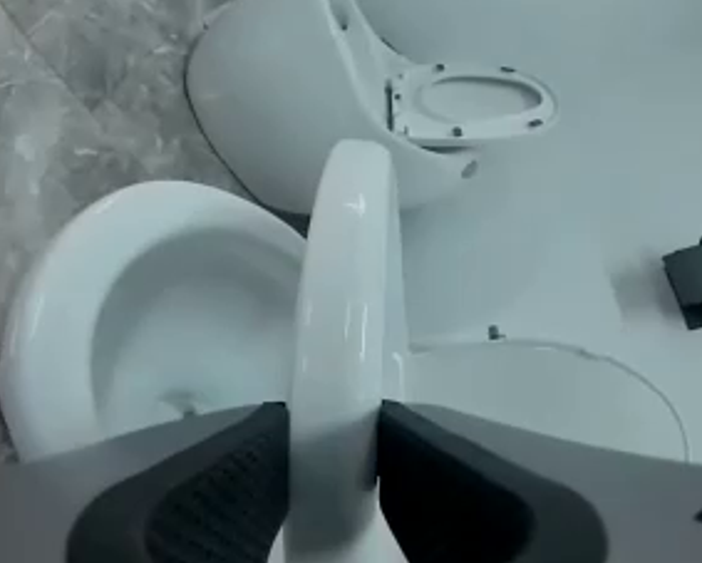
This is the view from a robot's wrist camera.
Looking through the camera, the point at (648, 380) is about 49.3 centimeters away.
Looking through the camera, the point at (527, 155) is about 115.0 centimeters away.
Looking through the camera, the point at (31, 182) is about 43.5 centimeters away.
